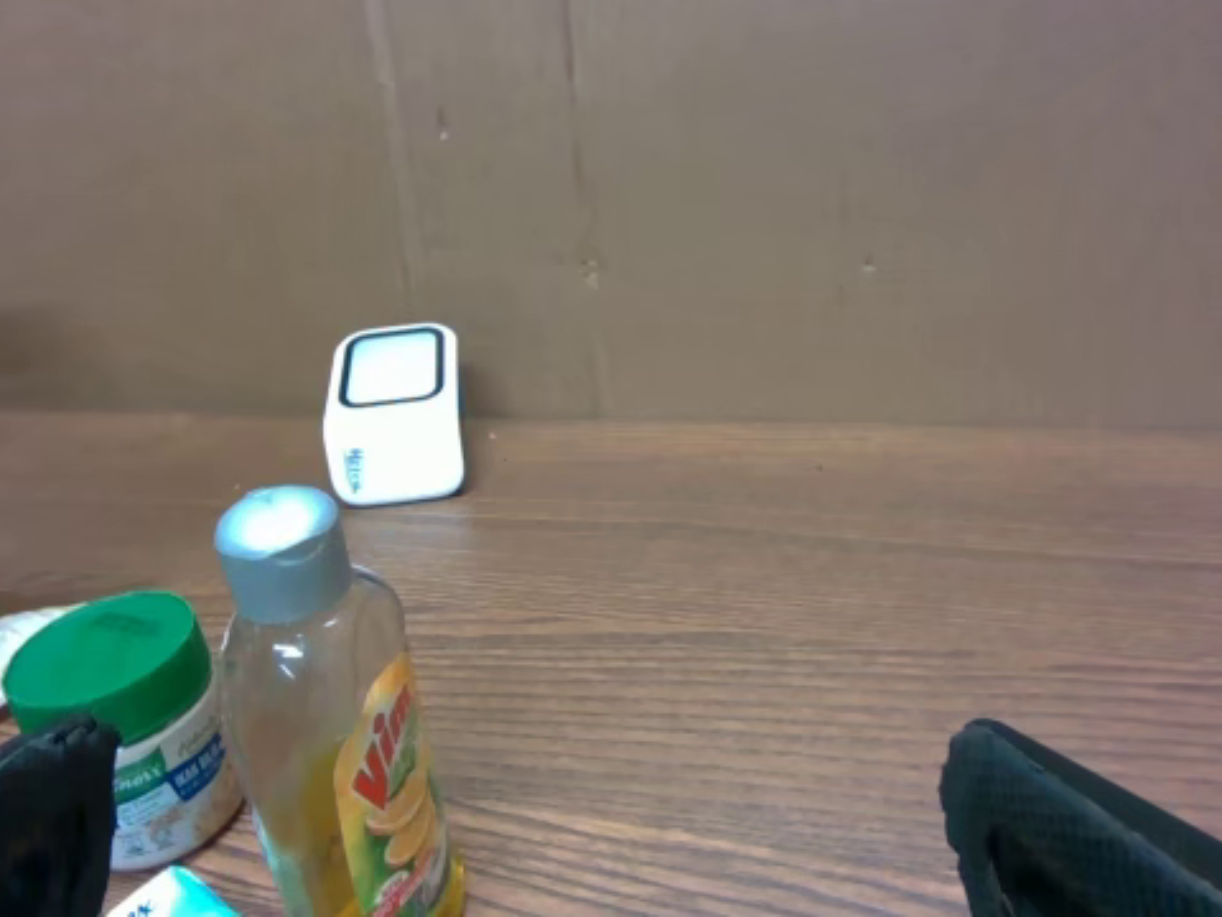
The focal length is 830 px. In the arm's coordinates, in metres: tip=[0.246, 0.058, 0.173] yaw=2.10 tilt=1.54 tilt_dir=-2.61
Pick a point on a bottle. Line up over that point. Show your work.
Bottle: pixel (322, 709)
Going straight down, the gripper lands: below the image
Error right in the image ≈ -0.067 m
Error up in the image ≈ 0.092 m
Image right, in the arm's axes = (cos(yaw), sin(yaw)) = (cos(2.10), sin(2.10)) = (-0.505, 0.863)
Image up, in the arm's axes = (-sin(yaw), cos(yaw)) = (-0.863, -0.505)
Move = error right × image right + error up × image up = -0.067 × (-0.505, 0.863) + 0.092 × (-0.863, -0.505) = (-0.046, -0.104) m
Target = tip + move = (0.246, 0.058) + (-0.046, -0.104) = (0.200, -0.046) m
Distance to move = √((-0.046)² + (-0.104)²) = 0.114 m
Lined up before the move (within 0.02 m)? 0.114 ≥ 0.02, so no
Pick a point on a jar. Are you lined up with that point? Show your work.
Jar: pixel (113, 663)
Going straight down, the gripper lands: below the image
Error right in the image ≈ -0.166 m
Error up in the image ≈ 0.157 m
Image right, in the arm's axes = (cos(yaw), sin(yaw)) = (cos(2.10), sin(2.10)) = (-0.505, 0.863)
Image up, in the arm's axes = (-sin(yaw), cos(yaw)) = (-0.863, -0.505)
Move = error right × image right + error up × image up = -0.166 × (-0.505, 0.863) + 0.157 × (-0.863, -0.505) = (-0.052, -0.223) m
Target = tip + move = (0.246, 0.058) + (-0.052, -0.223) = (0.194, -0.165) m
Distance to move = √((-0.052)² + (-0.223)²) = 0.229 m
Lined up (within 0.02 m)? 0.229 ≥ 0.02, so no
